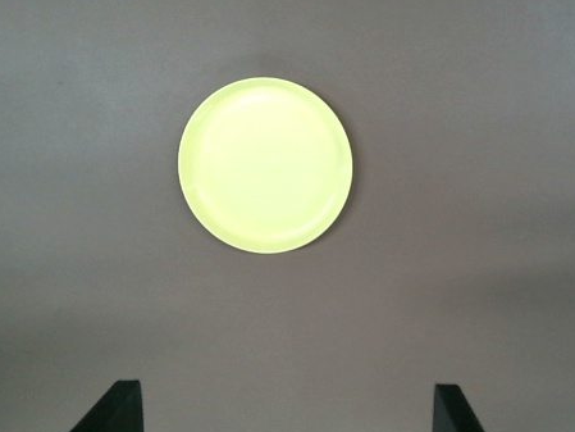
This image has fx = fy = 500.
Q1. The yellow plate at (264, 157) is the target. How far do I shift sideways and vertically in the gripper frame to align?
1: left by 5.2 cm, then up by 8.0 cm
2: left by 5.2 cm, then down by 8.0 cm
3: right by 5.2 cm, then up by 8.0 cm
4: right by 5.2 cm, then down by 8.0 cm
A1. 1

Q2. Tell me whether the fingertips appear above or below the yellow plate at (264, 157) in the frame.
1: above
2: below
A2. 2

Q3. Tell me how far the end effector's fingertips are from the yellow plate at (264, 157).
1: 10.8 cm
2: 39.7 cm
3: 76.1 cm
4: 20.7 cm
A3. 2

